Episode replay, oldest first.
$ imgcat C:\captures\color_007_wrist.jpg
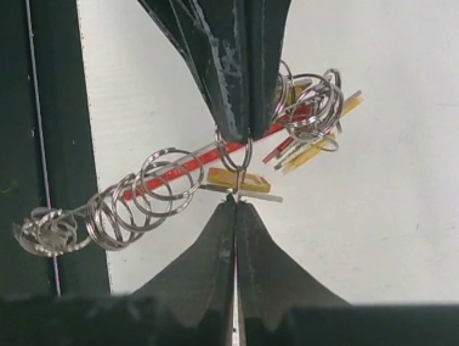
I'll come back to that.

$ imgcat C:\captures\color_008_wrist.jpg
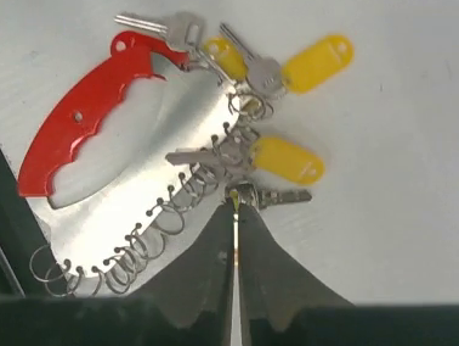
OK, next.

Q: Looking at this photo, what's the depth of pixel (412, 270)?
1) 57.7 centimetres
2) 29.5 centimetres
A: 2
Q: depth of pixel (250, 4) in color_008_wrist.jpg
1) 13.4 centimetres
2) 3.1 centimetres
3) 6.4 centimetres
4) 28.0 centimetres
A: 4
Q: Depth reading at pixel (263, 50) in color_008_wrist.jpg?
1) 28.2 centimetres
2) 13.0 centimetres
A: 1
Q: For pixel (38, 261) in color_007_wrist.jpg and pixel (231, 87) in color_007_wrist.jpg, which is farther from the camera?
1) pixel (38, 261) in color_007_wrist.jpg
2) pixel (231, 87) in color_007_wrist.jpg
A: 1
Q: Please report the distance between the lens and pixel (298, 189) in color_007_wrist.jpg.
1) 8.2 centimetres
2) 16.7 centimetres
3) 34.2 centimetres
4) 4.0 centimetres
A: 3
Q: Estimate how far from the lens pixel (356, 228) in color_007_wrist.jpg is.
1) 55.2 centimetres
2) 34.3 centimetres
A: 2
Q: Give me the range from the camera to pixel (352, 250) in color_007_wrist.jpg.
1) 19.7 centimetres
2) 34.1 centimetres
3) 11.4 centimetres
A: 2
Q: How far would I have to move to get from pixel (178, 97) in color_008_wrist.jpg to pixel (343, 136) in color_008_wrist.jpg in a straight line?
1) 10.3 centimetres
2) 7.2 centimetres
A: 1
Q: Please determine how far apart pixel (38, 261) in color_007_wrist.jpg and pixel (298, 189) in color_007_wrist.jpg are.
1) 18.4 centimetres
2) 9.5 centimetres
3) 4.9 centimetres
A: 1
